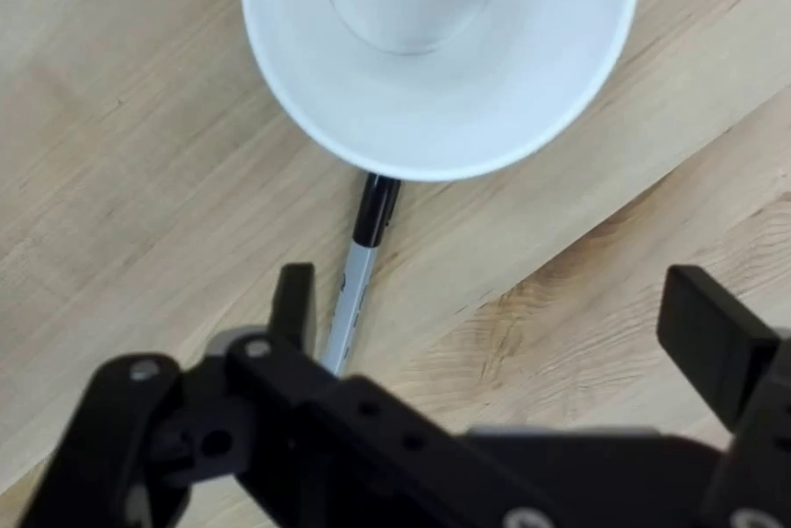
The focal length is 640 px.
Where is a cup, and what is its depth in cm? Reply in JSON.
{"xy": [441, 11], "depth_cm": 24.0}
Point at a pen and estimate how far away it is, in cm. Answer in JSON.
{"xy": [355, 286], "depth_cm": 28.3}
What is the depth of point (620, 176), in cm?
27.5
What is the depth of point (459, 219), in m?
0.28
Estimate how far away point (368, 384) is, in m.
0.10
